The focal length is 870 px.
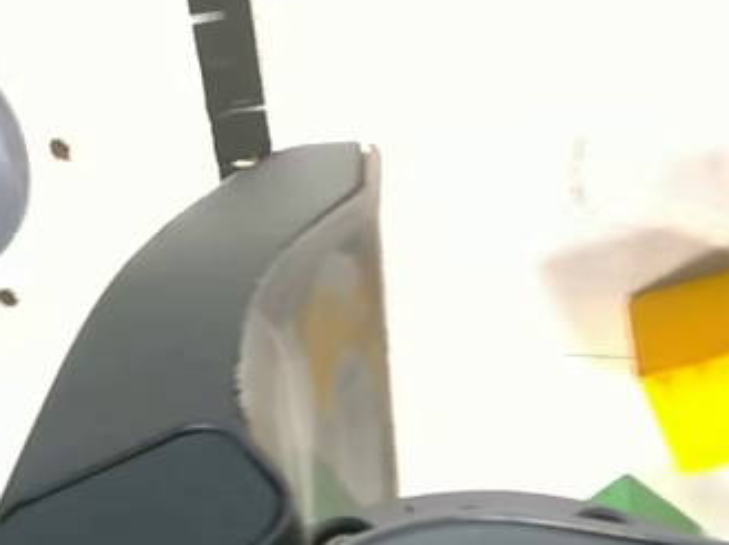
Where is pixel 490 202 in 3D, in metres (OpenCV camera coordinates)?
(0.039, -0.022, 0.265)

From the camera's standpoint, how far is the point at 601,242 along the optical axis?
0.874 feet

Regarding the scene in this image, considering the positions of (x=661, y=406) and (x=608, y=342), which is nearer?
(x=661, y=406)

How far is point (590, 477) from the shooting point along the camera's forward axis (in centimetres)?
31.9

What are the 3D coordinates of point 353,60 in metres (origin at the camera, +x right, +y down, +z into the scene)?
(-0.003, -0.061, 0.247)

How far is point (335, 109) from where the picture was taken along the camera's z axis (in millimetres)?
256

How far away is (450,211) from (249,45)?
79 millimetres

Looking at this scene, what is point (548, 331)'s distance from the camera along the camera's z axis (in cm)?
28.7

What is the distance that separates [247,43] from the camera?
0.250 meters

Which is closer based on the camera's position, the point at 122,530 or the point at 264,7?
the point at 122,530

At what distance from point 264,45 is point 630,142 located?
11.0cm

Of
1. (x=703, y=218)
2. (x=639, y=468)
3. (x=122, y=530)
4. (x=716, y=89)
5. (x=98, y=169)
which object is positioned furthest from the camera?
(x=639, y=468)

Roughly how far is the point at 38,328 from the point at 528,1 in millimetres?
212

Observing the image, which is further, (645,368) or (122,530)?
(645,368)

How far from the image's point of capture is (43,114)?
0.274m

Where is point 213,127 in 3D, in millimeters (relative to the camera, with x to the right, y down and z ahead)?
(-46, -45, 266)

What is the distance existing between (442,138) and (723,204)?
0.280ft

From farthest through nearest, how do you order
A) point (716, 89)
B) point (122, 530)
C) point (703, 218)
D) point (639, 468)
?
point (639, 468) → point (703, 218) → point (716, 89) → point (122, 530)

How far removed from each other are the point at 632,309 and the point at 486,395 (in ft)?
0.206

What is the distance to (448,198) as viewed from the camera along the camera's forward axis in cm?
26.7

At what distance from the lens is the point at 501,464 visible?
1.059 ft

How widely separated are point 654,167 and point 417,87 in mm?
73

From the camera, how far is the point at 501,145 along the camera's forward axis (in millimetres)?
254
